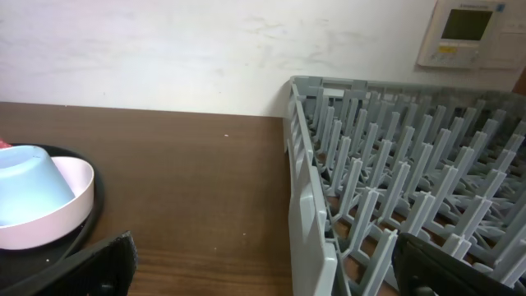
would the gripper's fingertips end up beyond the light-blue cup after going 9 cm forward? Reply YES or NO. Answer: NO.
Please indicate whether the light-blue cup is to the right or left of the gripper jaws in the image. Answer: Left.
Tell me: which way should the gripper move sideways to avoid the white bowl at (x=29, y=234), left or right? Answer: Right.
